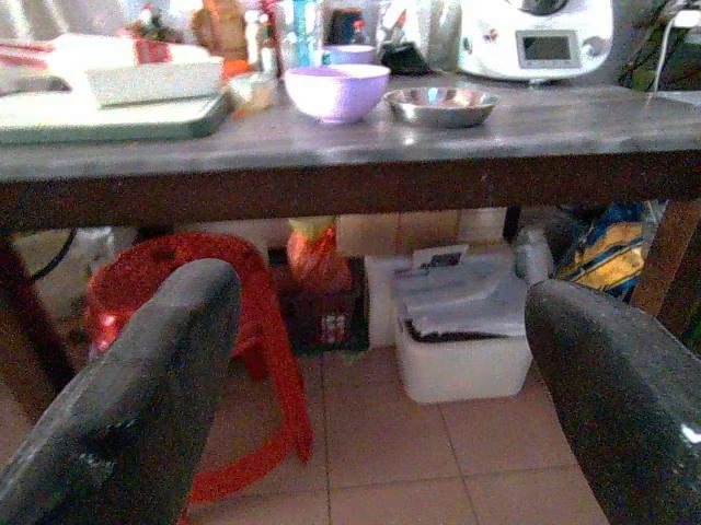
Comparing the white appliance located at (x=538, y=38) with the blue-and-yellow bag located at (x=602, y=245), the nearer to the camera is the white appliance.
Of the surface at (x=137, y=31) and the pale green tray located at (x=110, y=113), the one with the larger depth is the surface at (x=137, y=31).
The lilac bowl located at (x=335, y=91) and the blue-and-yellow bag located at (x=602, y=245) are 70.8 centimeters apart.
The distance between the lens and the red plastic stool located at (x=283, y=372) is 80.4 centimeters.
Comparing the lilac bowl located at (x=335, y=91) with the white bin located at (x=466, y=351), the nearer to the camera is the lilac bowl.
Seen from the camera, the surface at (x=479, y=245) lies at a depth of 109.5 centimeters.
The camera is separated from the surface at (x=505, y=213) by 107.8 centimeters.
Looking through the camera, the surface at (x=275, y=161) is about 46.3 centimeters away.
